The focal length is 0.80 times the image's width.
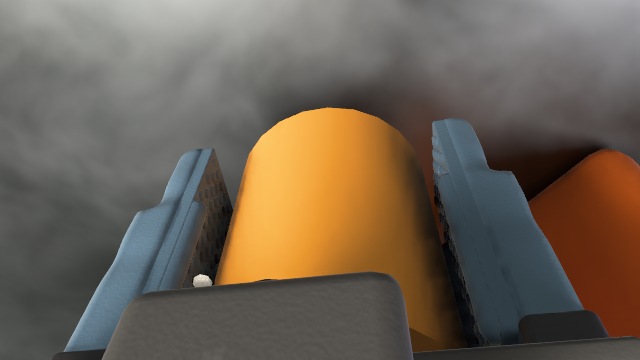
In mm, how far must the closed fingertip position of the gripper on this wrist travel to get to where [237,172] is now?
72

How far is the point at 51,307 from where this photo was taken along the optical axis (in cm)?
26.9

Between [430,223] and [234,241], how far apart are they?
4.9cm

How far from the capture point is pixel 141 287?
10.6cm

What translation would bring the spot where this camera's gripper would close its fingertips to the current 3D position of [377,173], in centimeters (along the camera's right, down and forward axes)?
(1.2, 0.0, -2.9)

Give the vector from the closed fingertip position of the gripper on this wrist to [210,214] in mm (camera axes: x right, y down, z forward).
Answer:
(-33, 12, -15)

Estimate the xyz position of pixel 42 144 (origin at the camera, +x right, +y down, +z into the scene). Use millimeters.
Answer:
(-115, -15, 214)

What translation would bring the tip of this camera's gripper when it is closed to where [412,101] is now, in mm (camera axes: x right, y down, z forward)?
(33, -28, 41)

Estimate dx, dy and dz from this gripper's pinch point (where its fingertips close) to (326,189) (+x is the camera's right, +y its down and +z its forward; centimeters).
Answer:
(-0.1, 0.4, -3.8)

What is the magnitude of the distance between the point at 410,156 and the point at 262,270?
6.8cm

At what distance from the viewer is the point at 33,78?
0.198m

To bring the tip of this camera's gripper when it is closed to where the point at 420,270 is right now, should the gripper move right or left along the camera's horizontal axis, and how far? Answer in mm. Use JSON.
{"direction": "right", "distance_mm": 19}

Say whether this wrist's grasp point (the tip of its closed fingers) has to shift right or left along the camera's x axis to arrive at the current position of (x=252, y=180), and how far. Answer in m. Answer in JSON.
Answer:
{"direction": "left", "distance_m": 0.021}

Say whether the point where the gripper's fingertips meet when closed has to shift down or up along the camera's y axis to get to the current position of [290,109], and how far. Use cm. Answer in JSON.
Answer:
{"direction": "up", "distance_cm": 2.6}

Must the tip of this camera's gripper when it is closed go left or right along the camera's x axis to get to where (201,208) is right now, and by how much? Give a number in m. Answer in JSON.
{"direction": "left", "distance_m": 0.032}

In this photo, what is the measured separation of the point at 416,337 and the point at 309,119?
7.8cm

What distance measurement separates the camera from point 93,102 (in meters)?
0.203

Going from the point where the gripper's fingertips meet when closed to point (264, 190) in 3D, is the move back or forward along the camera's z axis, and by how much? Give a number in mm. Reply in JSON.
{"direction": "back", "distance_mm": 29}

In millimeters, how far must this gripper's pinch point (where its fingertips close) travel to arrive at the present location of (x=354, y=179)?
35

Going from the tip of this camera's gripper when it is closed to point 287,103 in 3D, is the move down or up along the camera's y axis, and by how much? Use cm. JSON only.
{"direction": "up", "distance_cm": 2.8}
